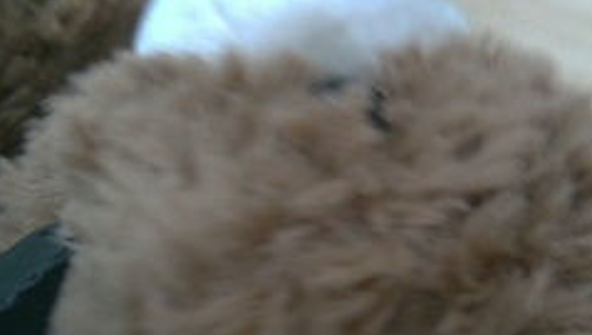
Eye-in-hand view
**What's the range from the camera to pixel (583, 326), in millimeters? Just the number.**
61

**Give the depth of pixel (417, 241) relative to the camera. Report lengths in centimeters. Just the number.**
6

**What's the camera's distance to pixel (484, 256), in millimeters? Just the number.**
63

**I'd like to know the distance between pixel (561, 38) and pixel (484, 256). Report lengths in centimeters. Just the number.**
17

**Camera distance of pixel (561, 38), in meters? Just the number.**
0.20

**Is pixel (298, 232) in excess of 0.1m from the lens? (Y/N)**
N

